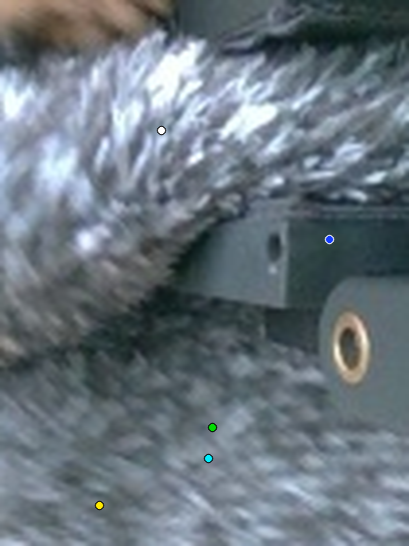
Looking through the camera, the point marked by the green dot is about 140 millimetres away.
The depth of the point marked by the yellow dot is 149 millimetres.
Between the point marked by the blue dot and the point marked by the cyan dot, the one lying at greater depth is the point marked by the cyan dot.
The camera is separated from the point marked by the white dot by 95 millimetres.
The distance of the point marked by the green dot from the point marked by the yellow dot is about 26 millimetres.
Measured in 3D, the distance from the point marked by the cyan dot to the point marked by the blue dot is 67 millimetres.
